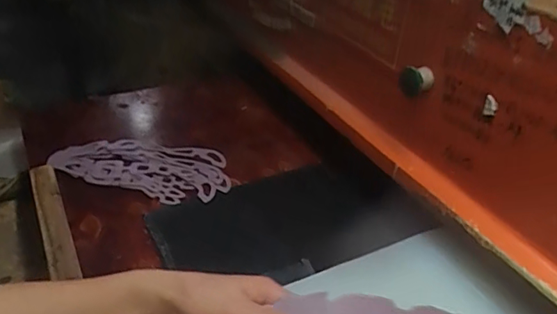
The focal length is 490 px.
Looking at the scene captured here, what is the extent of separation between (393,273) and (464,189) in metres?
0.138

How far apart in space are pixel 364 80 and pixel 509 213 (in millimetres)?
239

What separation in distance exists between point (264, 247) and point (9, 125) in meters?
0.641

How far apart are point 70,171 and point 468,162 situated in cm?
57.5

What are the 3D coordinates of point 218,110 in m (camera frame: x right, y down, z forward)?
(-0.114, -0.088, 0.935)

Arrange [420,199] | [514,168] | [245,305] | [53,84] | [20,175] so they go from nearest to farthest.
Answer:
[245,305] < [514,168] < [420,199] < [20,175] < [53,84]

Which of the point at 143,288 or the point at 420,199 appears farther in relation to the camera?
the point at 420,199

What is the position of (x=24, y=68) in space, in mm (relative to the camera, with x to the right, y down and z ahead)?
(-734, -256, 1422)

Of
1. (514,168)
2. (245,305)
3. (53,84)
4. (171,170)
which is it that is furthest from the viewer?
(53,84)

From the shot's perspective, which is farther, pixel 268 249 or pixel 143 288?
pixel 268 249

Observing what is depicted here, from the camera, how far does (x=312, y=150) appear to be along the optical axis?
83.1cm

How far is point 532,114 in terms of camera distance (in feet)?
1.502

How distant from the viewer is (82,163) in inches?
30.50

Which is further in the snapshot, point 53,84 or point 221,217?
point 53,84

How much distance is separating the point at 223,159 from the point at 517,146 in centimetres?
46.0

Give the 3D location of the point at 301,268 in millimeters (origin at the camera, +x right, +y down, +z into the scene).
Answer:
(29, 140, 618)

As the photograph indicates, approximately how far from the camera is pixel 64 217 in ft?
2.141

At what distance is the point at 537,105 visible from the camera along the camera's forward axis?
44.2 centimetres

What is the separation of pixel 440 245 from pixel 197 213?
13.21 inches

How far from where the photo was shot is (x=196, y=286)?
35.6 centimetres

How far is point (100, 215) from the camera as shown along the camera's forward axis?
2.209 ft

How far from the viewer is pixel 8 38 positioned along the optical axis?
1426 millimetres

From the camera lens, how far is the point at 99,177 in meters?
0.754
